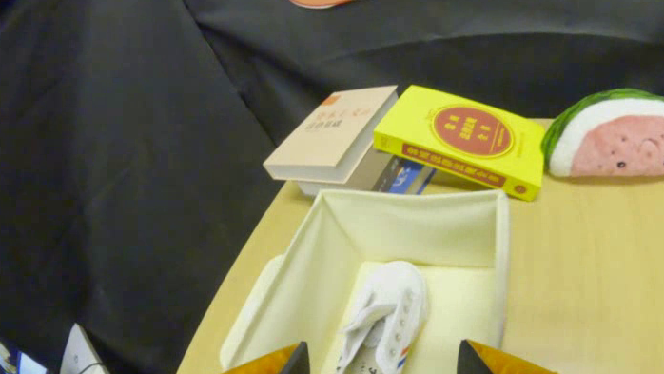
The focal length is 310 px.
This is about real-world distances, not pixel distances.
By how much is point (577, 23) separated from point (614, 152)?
0.40 meters

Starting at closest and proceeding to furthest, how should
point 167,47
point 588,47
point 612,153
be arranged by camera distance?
point 612,153 < point 588,47 < point 167,47

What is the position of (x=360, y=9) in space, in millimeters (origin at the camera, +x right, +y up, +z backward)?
(40, 492, -616)

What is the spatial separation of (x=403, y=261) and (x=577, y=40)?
0.67 meters

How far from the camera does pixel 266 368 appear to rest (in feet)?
0.37

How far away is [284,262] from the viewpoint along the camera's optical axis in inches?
10.31

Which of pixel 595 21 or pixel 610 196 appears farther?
pixel 595 21

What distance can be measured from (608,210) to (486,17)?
52.2cm

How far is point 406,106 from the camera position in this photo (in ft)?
1.65

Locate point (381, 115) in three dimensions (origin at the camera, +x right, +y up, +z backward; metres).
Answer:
(0.087, 0.151, -0.545)

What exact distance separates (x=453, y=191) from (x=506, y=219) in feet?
0.86

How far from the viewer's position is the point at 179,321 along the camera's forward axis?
77.5 cm

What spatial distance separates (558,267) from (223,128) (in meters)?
0.92

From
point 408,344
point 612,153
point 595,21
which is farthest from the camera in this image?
point 595,21

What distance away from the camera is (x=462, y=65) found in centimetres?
62.2

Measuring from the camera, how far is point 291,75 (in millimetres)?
821

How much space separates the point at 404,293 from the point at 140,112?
0.81 metres

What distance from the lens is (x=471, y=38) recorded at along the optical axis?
565 mm

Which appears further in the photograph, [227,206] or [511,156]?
[227,206]

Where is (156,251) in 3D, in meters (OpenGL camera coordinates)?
(-0.509, -0.189, -0.746)

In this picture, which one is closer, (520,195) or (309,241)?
(309,241)

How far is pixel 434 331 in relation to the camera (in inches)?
11.56

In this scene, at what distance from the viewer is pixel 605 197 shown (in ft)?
1.07
